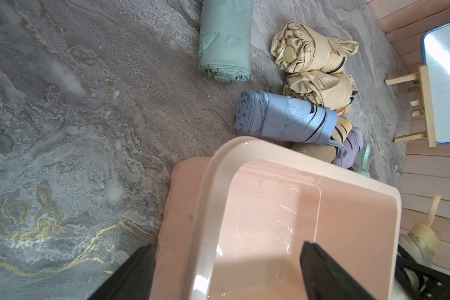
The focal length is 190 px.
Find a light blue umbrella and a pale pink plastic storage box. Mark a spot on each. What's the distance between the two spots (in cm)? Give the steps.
Light blue umbrella: pixel (224, 57), depth ~ 22.4 cm
Pale pink plastic storage box: pixel (258, 198), depth ~ 28.7 cm
Gap across the image ~ 17.9 cm
Depth gap = 28.7 - 22.4 = 6.3 cm
Total distance = sqrt(gap across the image**2 + depth gap**2) = sqrt(17.9**2 + 6.3**2) = 19.0 cm
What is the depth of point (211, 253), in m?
0.123
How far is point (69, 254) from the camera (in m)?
0.182
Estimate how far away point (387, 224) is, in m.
0.252
